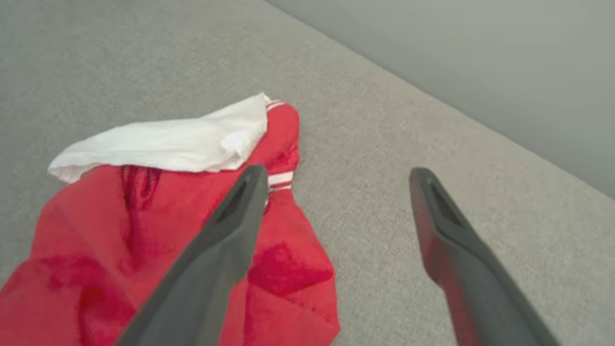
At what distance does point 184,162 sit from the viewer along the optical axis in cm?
22.5

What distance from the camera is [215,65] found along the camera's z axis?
0.322m

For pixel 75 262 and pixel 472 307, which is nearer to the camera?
pixel 472 307

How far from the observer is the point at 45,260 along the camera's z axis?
19.5 cm

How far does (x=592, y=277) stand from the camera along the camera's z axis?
284mm

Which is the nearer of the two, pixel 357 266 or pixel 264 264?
pixel 264 264

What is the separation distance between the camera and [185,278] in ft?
0.237

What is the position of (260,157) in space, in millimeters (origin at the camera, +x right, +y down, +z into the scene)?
(-32, -11, 243)

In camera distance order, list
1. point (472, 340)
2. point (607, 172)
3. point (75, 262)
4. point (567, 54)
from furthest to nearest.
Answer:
point (607, 172), point (567, 54), point (75, 262), point (472, 340)

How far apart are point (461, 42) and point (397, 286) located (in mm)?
370

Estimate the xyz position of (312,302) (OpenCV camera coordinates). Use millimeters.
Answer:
(3, 79, 225)

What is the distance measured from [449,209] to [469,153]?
26.7 cm

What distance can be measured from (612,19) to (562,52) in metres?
0.062

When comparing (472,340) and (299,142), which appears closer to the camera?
(472,340)

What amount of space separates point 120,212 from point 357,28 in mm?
479

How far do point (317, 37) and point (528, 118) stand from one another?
0.335 metres

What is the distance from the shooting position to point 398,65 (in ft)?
1.863

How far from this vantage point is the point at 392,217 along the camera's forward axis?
0.913 feet

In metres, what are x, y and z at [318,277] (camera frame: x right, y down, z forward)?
(0.007, 0.065, 0.229)

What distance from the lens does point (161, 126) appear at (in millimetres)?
244

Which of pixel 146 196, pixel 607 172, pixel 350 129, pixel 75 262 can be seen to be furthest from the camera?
pixel 607 172

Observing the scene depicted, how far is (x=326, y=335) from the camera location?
0.221 m

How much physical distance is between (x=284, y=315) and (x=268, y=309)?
0.010m
